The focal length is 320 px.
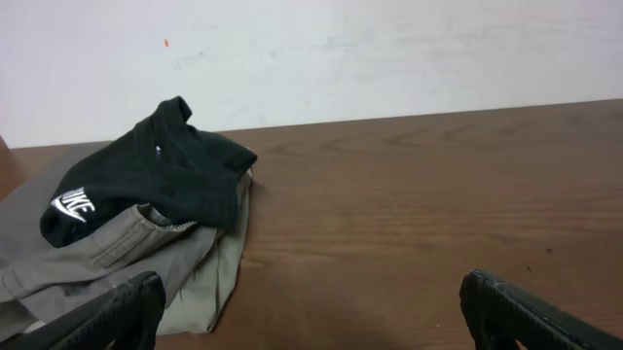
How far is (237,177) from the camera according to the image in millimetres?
311

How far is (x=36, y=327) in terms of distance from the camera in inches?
8.97

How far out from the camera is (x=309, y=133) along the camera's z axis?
0.59 metres

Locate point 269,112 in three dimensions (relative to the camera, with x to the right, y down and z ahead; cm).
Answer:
(-8.5, -12.0, 60.2)

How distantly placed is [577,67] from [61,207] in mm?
811

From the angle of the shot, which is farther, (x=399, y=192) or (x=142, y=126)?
(x=399, y=192)

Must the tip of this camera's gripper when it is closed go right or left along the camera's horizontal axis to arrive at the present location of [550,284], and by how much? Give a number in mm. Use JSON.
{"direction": "right", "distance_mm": 214}

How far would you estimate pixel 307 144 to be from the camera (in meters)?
0.55

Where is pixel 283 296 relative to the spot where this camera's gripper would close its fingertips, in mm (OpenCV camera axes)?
(-27, 76, 193)

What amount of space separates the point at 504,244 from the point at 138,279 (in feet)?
1.14

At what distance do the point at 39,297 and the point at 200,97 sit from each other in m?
0.43

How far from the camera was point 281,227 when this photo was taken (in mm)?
370

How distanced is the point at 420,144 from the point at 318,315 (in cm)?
35.1

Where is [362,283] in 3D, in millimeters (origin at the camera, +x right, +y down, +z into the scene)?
(46, 101, 296)

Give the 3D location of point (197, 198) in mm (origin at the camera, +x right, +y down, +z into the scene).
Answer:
(-103, 20, 278)

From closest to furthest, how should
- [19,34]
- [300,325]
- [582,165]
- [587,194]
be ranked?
[300,325] → [587,194] → [582,165] → [19,34]

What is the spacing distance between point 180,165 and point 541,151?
0.51 meters

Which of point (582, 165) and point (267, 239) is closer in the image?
point (267, 239)

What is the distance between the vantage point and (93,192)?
23.5 centimetres

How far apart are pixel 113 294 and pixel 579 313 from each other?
0.33m

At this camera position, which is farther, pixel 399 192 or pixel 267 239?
pixel 399 192

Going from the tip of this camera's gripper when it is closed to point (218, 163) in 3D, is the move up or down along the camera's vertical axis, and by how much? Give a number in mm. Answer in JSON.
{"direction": "up", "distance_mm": 46}

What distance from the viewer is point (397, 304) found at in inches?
10.79

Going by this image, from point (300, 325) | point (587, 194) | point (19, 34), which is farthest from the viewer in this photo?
point (19, 34)

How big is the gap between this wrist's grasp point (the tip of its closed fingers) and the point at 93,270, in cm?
20.4

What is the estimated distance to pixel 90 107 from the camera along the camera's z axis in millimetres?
577

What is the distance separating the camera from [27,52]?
523 millimetres
